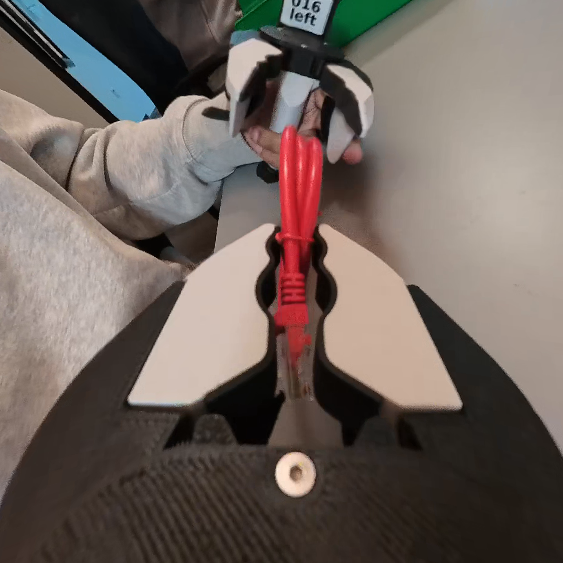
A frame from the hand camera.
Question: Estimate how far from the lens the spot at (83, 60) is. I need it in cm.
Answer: 339.7

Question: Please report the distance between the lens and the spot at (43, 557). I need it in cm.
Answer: 4.7

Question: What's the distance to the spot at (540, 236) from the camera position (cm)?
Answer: 16.6

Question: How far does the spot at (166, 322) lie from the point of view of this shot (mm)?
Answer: 85

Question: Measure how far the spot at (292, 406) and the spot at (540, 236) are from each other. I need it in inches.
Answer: 6.6

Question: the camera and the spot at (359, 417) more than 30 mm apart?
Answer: yes

